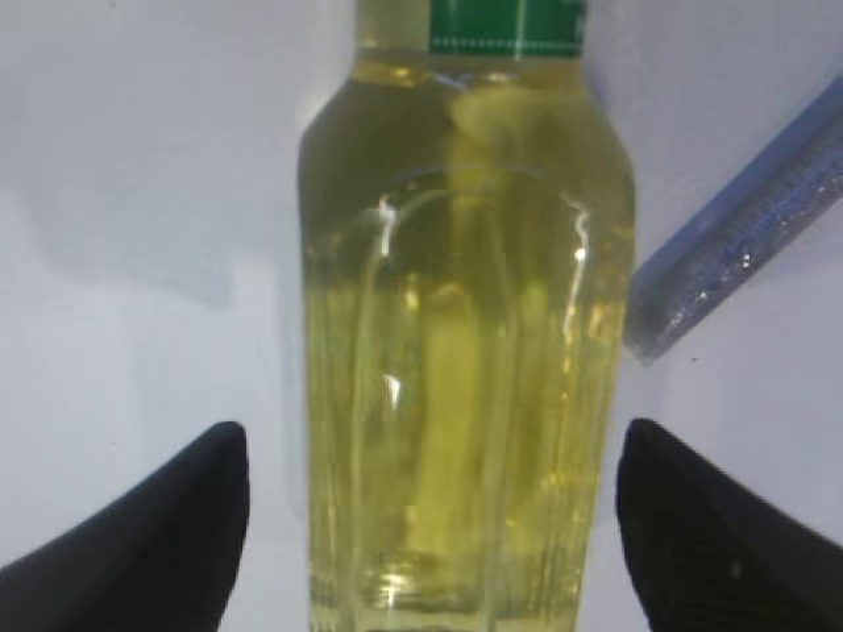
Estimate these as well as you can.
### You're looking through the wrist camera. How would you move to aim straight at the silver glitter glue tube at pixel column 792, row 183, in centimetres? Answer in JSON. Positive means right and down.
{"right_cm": 8.5, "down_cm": -4.2}

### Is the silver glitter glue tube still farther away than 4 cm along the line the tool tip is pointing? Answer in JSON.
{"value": true}

